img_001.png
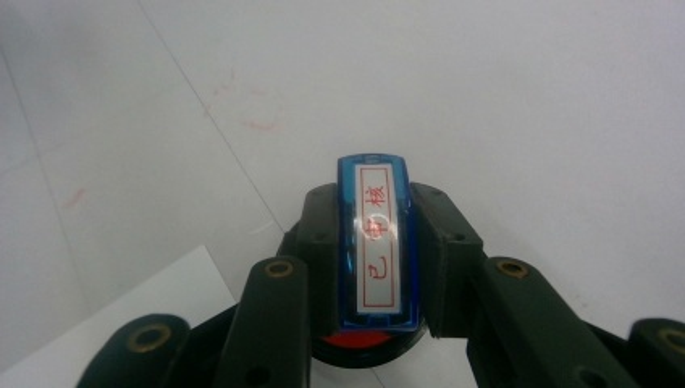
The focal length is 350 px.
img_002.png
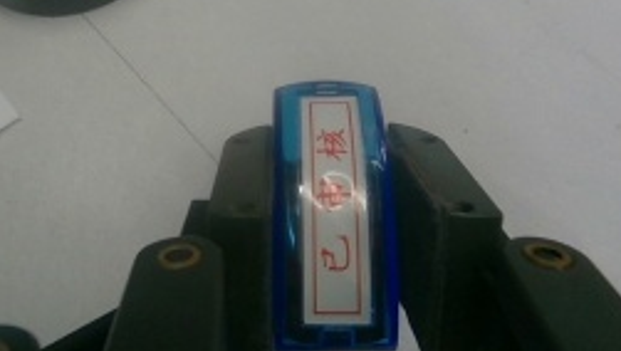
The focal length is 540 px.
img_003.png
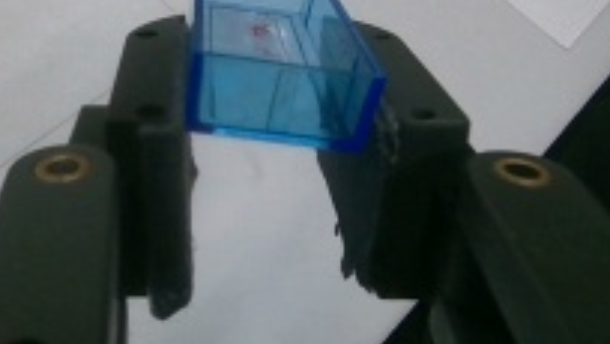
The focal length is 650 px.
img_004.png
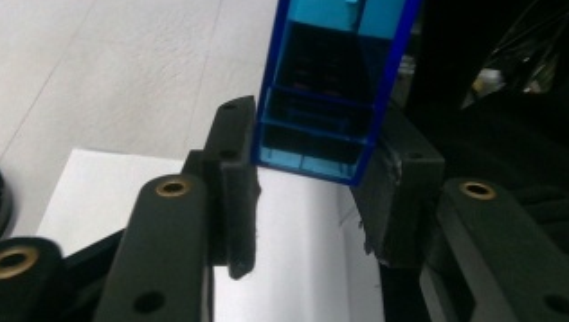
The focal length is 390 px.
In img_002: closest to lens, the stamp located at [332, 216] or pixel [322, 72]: The stamp located at [332, 216]
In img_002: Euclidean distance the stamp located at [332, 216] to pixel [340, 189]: 0.5 cm
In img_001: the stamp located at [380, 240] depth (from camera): 9.0 cm
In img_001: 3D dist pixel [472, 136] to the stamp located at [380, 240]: 11.7 cm
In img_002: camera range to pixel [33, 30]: 16.0 cm
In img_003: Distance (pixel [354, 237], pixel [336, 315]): 8.6 cm
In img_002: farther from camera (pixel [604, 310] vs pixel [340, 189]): Pixel [340, 189]
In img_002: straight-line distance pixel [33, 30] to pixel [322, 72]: 9.1 cm
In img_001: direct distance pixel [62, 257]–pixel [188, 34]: 15.3 cm
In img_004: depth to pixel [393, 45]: 8.7 cm
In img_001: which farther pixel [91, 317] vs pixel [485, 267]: Pixel [91, 317]
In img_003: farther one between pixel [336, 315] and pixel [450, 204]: Pixel [336, 315]
